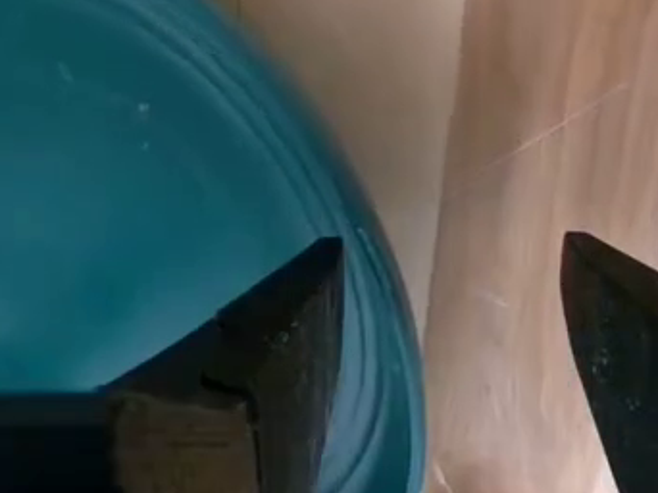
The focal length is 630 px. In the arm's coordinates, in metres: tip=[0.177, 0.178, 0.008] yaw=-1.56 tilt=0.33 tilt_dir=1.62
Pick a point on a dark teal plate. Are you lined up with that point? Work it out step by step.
Dark teal plate: pixel (18, 155)
Spot straight below the gripper: (484, 204)
Error right in the image ≈ -0.109 m
Error up in the image ≈ 0.004 m
Image right, in the arm's axes = (cos(yaw), sin(yaw)) = (cos(-1.56), sin(-1.56)) = (0.011, -1.000)
Image up, in the arm's axes = (-sin(yaw), cos(yaw)) = (1.000, 0.011)
Move = error right * image right + error up * image up = -0.109 * (0.011, -1.000) + 0.004 * (1.000, 0.011) = (0.003, 0.109) m
New position = tip + move = (0.177, 0.178) + (0.003, 0.109) = (0.180, 0.287) m
Distance to move = sqrt(0.003^2 + 0.109^2) = 0.109 m
Lined up (within 0.02 m)? 0.109 >= 0.02, so no
